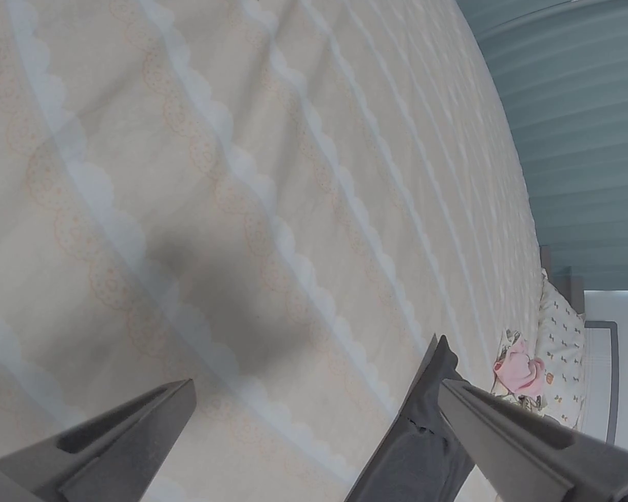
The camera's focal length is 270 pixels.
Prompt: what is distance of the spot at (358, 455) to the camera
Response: About 20.0 cm from the camera.

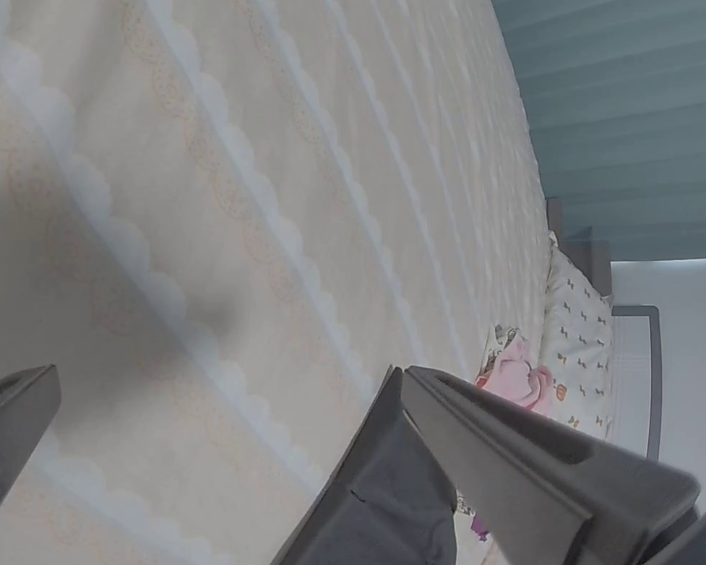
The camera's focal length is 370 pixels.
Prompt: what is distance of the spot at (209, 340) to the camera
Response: About 16.7 cm from the camera.

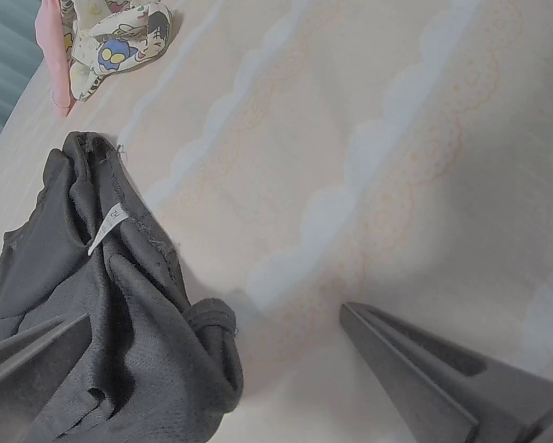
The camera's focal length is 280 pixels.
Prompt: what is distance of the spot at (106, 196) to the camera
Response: About 15.0 cm from the camera.

